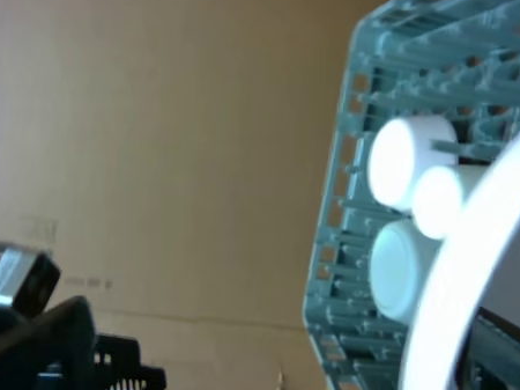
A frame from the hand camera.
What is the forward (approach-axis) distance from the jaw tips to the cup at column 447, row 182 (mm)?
193 mm
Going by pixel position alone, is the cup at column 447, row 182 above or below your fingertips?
above
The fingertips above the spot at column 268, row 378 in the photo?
yes
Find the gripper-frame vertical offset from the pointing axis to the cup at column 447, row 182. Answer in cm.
5.1 cm down
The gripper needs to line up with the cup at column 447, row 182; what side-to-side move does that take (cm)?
13.8 cm right
